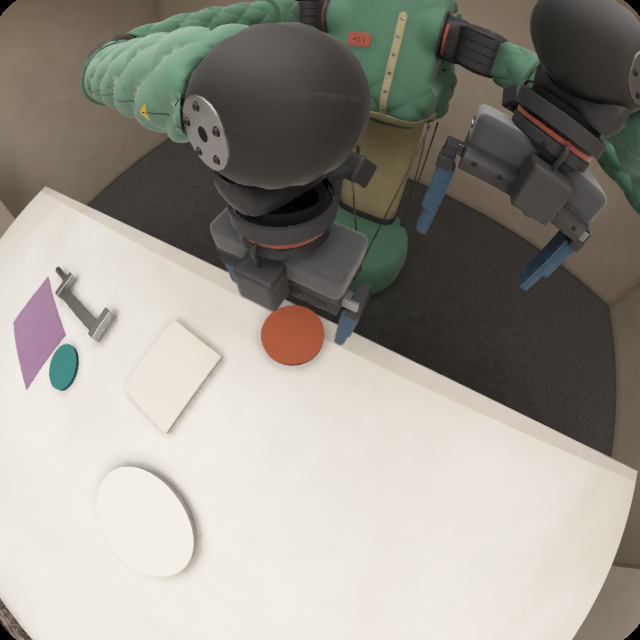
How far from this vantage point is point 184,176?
5.495ft

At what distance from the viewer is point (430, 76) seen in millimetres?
413

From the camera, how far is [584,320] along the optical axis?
50.19 inches

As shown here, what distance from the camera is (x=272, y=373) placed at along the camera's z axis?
329mm

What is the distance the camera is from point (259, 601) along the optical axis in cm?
19.2

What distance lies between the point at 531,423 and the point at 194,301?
55.8 centimetres

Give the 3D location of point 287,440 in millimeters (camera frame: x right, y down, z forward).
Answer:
(-39, 144, 294)

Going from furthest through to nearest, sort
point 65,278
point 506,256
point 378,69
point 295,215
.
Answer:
1. point 506,256
2. point 378,69
3. point 65,278
4. point 295,215

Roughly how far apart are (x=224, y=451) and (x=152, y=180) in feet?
7.506

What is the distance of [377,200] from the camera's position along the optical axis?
1.064 metres

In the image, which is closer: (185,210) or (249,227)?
(249,227)

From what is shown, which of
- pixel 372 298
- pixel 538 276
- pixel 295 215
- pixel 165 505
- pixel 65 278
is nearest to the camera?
pixel 295 215

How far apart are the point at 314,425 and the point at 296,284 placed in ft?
0.627

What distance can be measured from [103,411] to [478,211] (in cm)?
222.9

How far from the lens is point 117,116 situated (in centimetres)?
135.7

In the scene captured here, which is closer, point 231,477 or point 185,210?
point 231,477

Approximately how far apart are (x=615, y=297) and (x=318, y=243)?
2.805m

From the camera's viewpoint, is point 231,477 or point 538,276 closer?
point 538,276

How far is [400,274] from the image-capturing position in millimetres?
1319

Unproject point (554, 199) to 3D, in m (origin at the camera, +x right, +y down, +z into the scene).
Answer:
(0.144, -0.074, 0.106)

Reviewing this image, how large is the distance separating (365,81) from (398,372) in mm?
319

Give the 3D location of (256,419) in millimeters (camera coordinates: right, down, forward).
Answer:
(-77, 121, 303)

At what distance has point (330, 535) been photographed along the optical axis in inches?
9.55
